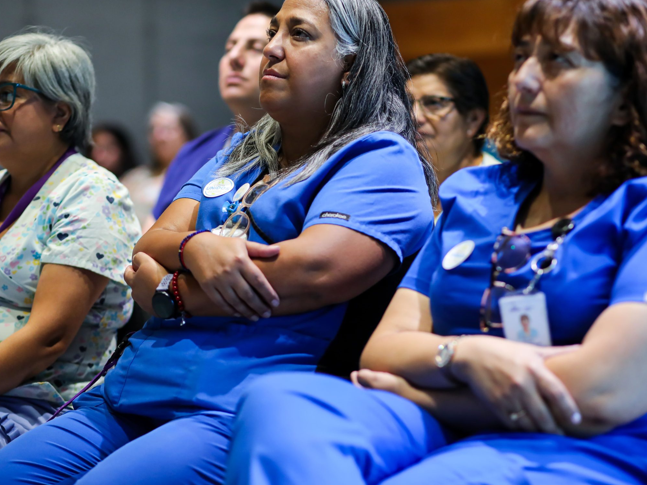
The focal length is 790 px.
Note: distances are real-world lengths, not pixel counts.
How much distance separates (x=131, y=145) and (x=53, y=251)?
4728mm

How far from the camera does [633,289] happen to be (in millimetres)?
1191

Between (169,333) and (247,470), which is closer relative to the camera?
(247,470)

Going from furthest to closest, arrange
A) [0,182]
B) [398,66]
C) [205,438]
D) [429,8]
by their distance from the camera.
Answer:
[429,8]
[0,182]
[398,66]
[205,438]

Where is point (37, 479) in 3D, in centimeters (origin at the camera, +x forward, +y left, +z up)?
(158, 57, -47)

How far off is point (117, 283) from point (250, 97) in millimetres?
1283

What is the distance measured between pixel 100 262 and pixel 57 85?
56cm

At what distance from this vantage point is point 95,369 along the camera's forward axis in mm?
2128

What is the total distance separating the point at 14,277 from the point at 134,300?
325 millimetres

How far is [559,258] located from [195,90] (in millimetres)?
6150

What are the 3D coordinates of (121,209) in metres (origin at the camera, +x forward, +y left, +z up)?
(2.11, 0.54, 0.09)

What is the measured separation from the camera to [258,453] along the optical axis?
3.78 ft

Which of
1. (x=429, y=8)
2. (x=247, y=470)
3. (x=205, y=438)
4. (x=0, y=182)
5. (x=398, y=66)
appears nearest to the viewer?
(x=247, y=470)

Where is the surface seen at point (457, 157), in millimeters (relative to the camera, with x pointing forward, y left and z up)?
(2720, -458, 292)

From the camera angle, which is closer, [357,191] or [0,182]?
[357,191]

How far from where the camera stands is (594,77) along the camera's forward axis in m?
1.31

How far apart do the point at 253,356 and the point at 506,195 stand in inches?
23.3

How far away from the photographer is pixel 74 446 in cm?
163

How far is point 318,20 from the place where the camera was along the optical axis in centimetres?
178

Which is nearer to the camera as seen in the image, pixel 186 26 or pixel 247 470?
pixel 247 470

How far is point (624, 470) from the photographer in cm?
124

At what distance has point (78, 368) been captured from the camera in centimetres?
208

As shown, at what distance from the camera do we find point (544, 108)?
1339 mm
